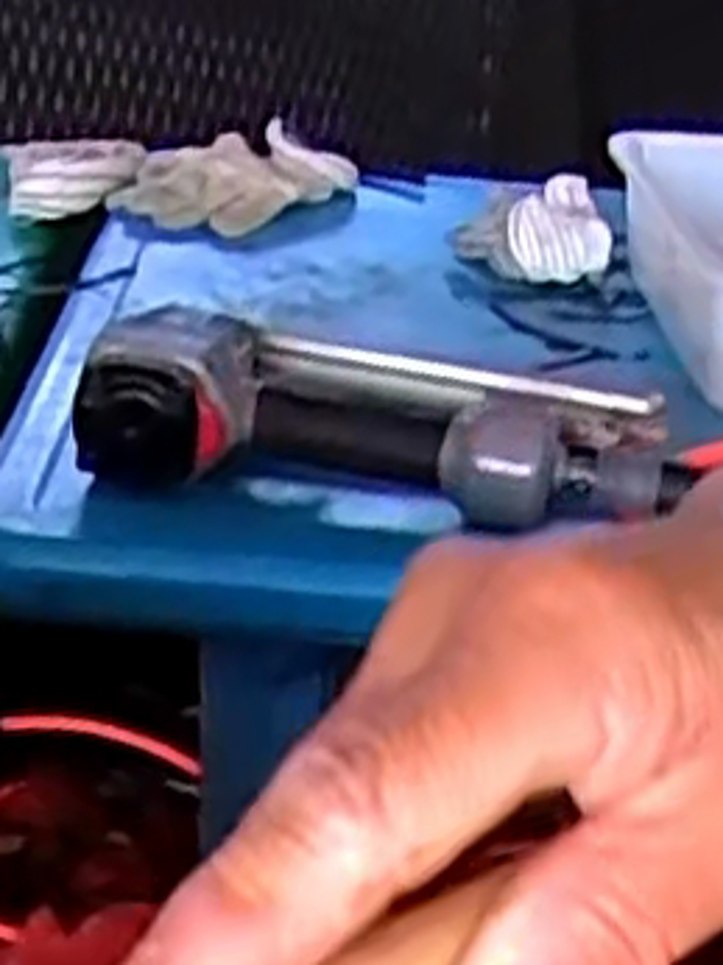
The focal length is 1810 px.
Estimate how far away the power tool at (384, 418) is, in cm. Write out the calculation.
Opposite edges: (74, 390), (699, 474)
Real size parallel to the image plane ≈ 27.8 cm
Apparent size = √((699 - 74)² + (474 - 390)²) = 631 px
Distance from the camera = focal length · real size / apparent size = 1810 · 27.8 / 631 = 79.7 cm
